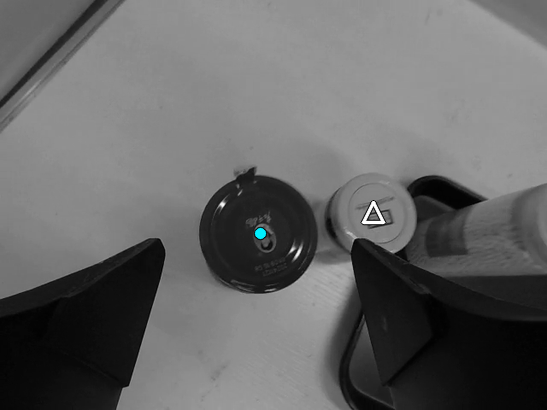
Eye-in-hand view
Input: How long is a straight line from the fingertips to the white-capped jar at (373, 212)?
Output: 120 millimeters
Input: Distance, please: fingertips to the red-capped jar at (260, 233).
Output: 32 millimeters
